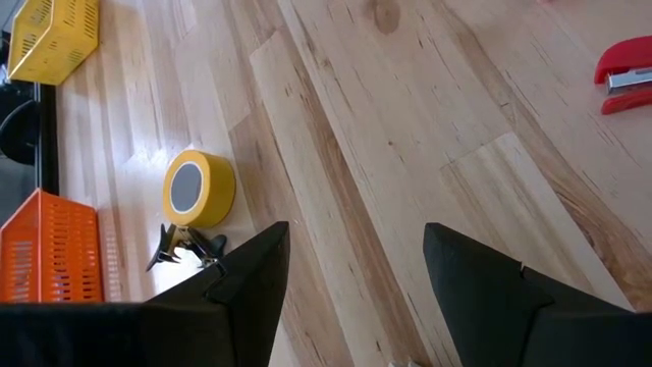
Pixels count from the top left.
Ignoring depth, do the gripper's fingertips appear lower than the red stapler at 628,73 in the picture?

yes

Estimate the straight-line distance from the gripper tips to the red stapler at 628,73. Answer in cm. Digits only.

13.0

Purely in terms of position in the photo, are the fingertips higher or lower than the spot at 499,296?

higher

